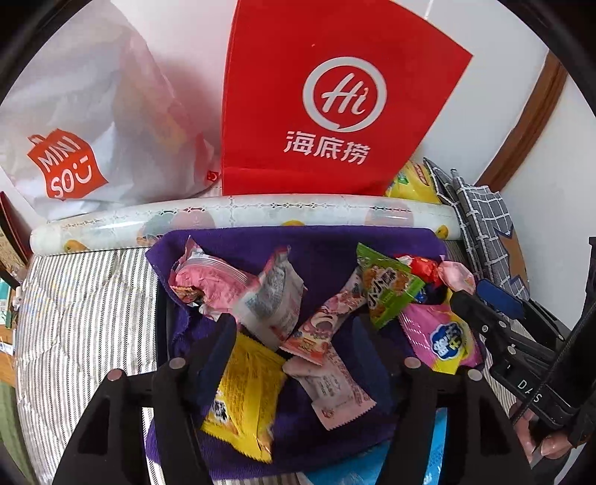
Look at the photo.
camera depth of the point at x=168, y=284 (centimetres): 16
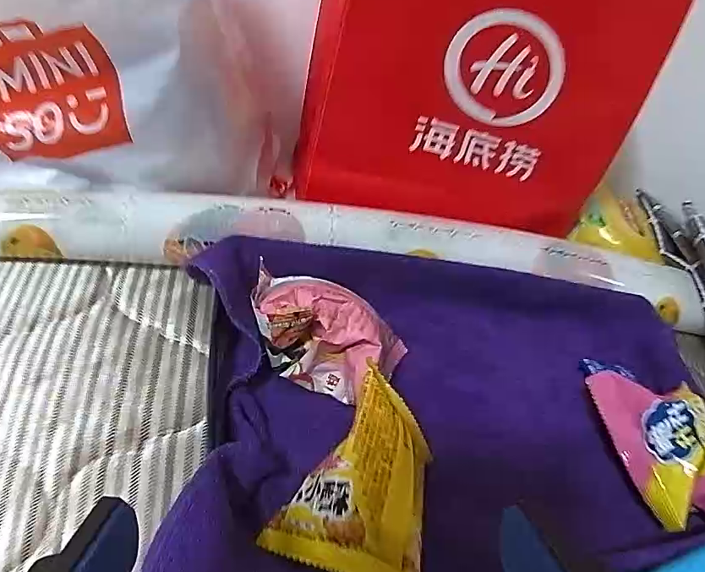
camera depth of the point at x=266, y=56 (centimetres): 40
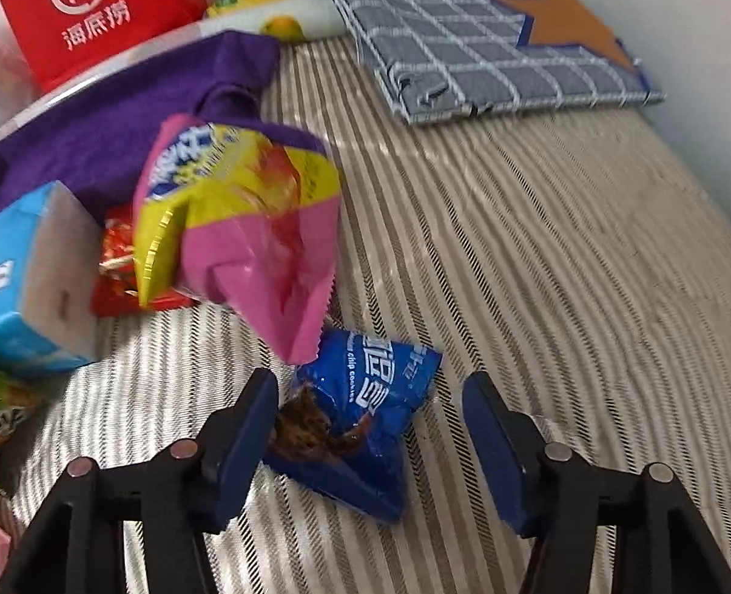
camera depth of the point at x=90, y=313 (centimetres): 15
